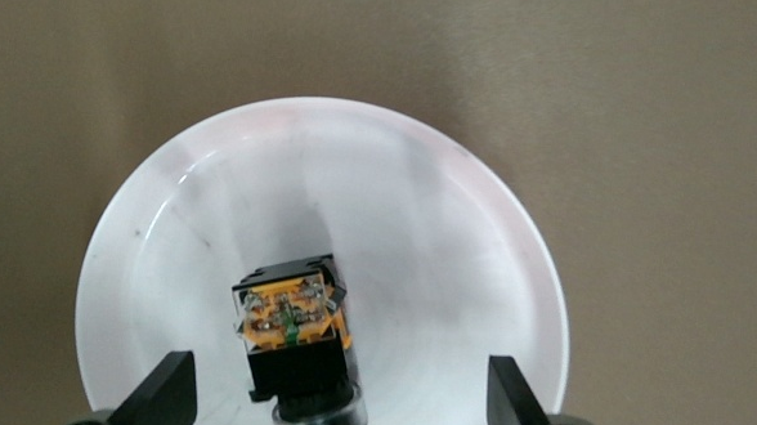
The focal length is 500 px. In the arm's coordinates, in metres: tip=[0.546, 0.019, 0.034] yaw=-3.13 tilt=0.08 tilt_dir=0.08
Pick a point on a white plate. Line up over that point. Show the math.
White plate: pixel (291, 178)
Going straight down, the gripper lands at: (349, 355)
Offset right in the image ≈ -0.024 m
Offset up in the image ≈ 0.059 m
Image right, in the arm's axes = (cos(yaw), sin(yaw)) = (cos(-3.13), sin(-3.13)) = (-1.000, -0.012)
Image up, in the arm's axes = (-sin(yaw), cos(yaw)) = (0.012, -1.000)
Move = offset right * image right + offset up * image up = -0.024 * (-1.000, -0.012) + 0.059 * (0.012, -1.000) = (0.025, -0.059) m
Target = tip + move = (0.546, 0.019) + (0.025, -0.059) = (0.571, -0.040) m
Distance to move = sqrt(0.025^2 + (-0.059)^2) = 0.064 m
Lined up before moving (within 0.02 m)? 0.064 >= 0.02, so no
